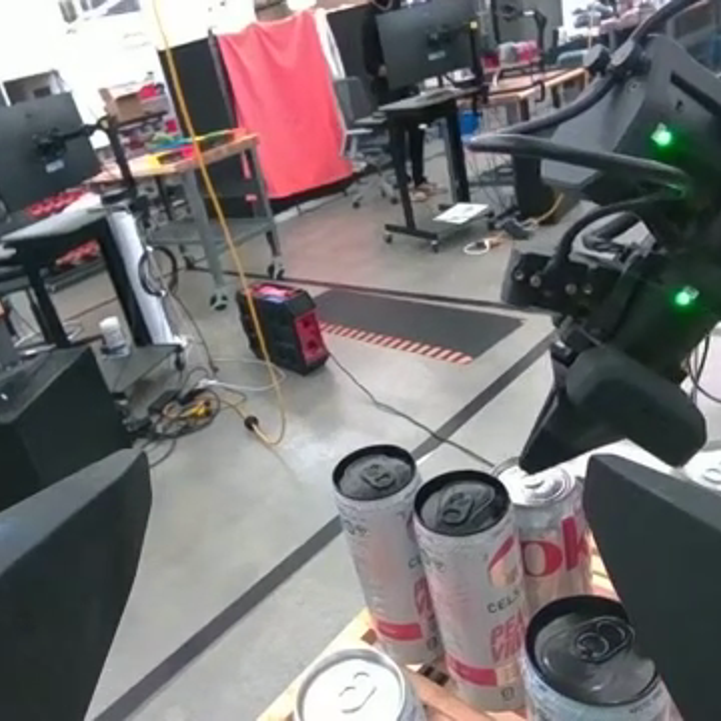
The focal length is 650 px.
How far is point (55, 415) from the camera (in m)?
2.372
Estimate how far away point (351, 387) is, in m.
3.020
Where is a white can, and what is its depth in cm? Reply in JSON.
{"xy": [467, 533], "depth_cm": 34.6}
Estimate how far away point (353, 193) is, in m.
6.124
